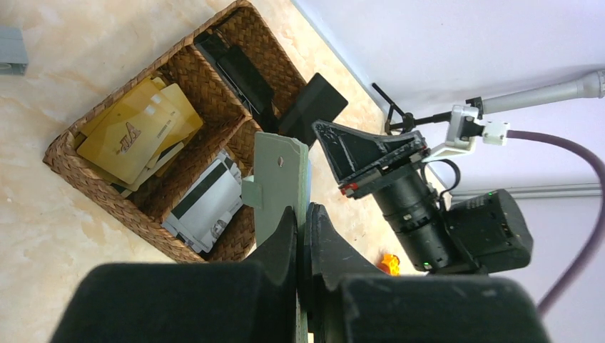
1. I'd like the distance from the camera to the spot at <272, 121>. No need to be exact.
Roughly 0.45m from the viewpoint.
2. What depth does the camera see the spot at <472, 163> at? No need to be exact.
I'd say 0.87m.
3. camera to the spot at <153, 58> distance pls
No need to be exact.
That's 0.35m.
